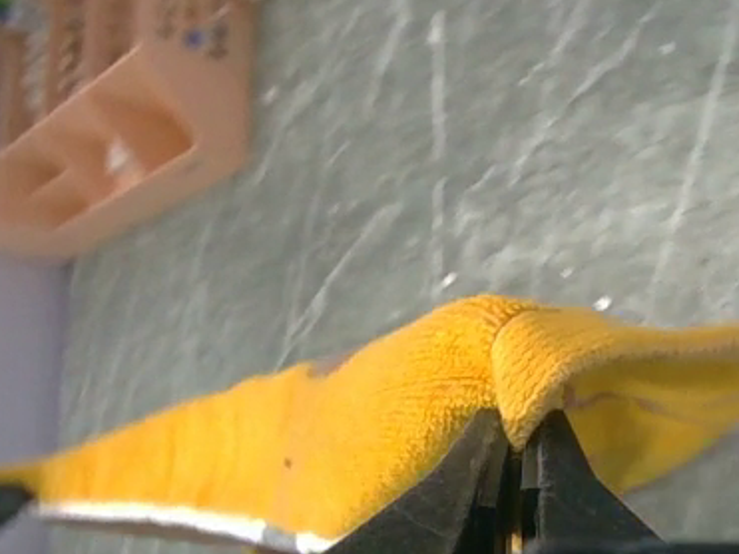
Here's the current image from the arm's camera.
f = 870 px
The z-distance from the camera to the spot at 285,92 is 67.7 centimeters.
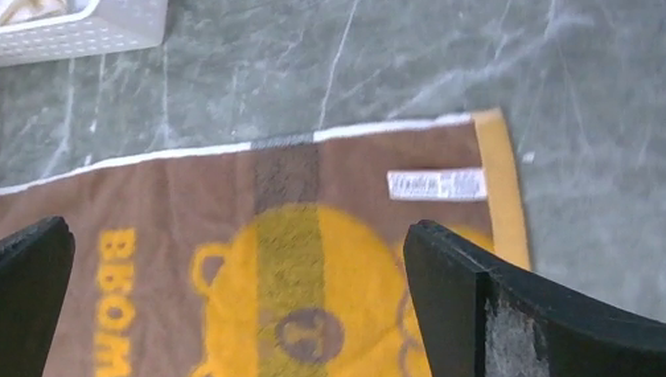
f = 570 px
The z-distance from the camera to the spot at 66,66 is 48.1 centimeters.
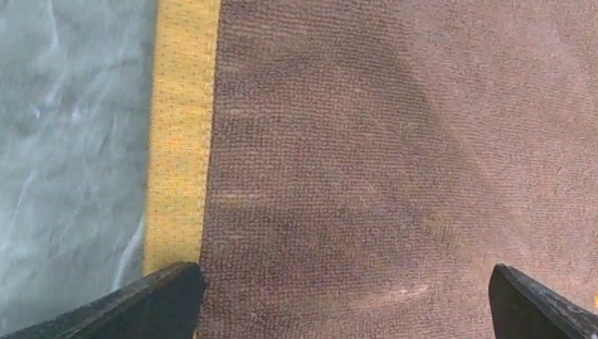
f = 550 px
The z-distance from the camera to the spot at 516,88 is 19.9 centimeters.
